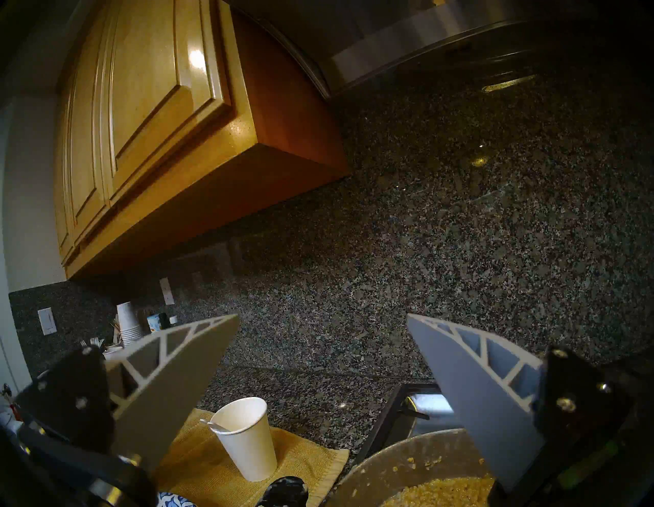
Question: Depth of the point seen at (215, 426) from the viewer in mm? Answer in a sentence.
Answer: I'd estimate 327 mm.

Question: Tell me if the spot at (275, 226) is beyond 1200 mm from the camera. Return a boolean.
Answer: False

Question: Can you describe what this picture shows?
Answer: Two grey gripper fingers reach in over a counter with a speckled dark stone backsplash behind it and wooden cabinets above. Below them, a white cup with a utensil in it stands on a yellow cloth, next to a metal pan holding yellowish, grainy food. More white cups are stacked in the background on the left.

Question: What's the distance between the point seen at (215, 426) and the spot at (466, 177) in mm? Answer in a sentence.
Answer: It's about 570 mm.

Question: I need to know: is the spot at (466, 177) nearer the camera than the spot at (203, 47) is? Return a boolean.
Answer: False

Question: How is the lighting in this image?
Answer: It is rather dim, with dark corners and a few bright reflections on the shiny surfaces.

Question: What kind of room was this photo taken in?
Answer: A kitchen

